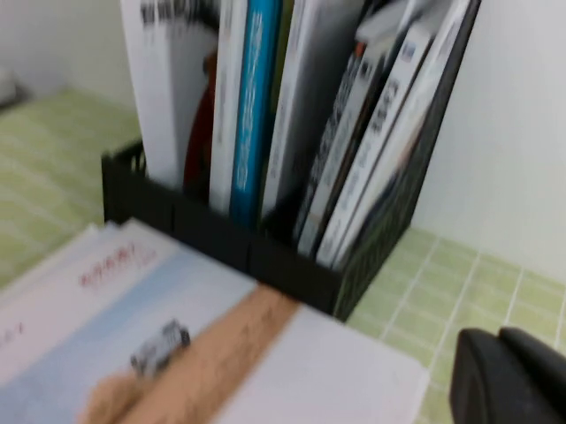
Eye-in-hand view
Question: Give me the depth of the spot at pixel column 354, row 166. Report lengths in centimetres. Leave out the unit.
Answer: 39

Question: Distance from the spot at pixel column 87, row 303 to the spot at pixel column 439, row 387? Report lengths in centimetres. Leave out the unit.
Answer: 30

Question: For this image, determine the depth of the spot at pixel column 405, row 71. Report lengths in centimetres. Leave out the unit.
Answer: 35

